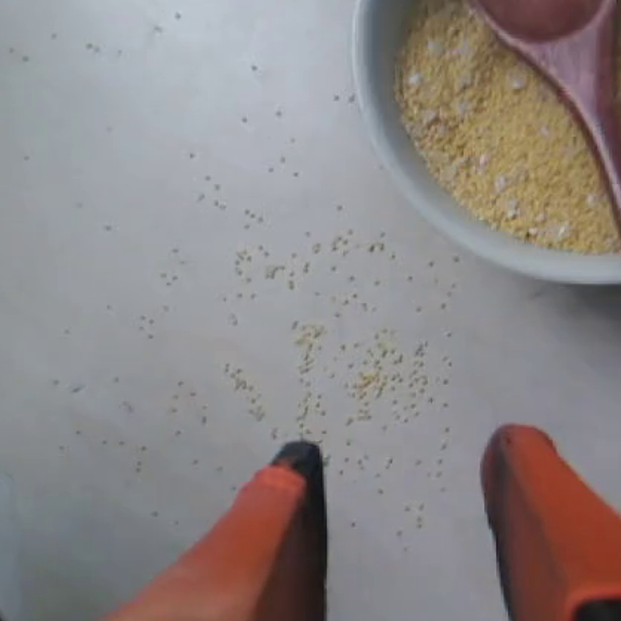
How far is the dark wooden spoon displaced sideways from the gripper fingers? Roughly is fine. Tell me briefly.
39mm to the right or so.
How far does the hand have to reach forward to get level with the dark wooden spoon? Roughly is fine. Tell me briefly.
Close to 103mm.
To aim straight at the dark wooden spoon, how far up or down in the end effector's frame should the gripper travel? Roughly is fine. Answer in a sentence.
Offset is 75mm up.
